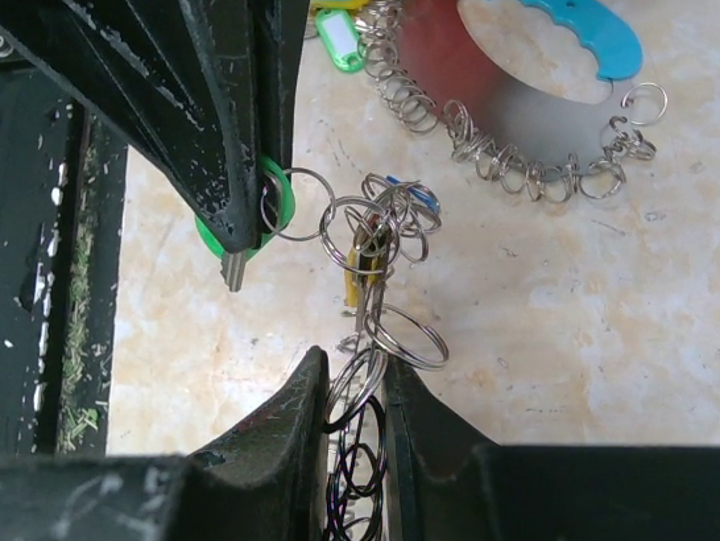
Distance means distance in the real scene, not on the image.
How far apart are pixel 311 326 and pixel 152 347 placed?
0.094 meters

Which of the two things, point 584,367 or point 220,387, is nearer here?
point 584,367

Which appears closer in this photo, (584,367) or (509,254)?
(584,367)

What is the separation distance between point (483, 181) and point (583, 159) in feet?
0.187

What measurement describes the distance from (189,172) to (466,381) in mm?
187

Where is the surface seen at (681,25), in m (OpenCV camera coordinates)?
(0.193, -0.147, 0.307)

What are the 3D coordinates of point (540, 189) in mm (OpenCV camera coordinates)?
(101, -45, 287)

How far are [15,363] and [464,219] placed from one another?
0.901 feet

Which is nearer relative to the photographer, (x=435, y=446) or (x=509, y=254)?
(x=435, y=446)

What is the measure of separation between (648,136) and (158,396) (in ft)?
1.026

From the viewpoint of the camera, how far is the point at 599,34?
30.9 centimetres

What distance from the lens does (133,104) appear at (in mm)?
128

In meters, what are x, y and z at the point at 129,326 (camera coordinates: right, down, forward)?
(-0.134, 0.033, 0.303)

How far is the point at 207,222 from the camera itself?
13.9 centimetres

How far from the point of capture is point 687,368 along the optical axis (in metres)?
0.253

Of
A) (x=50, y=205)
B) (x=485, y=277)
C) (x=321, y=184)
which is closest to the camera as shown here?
(x=485, y=277)

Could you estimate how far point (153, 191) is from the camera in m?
0.326

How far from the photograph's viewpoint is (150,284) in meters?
0.308

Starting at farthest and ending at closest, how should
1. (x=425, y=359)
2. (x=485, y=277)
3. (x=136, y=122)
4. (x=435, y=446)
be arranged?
1. (x=485, y=277)
2. (x=425, y=359)
3. (x=136, y=122)
4. (x=435, y=446)

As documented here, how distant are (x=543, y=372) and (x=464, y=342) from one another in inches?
1.70

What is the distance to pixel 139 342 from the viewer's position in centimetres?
29.9

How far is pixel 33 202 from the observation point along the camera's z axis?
0.334 m

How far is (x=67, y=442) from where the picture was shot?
0.999 feet
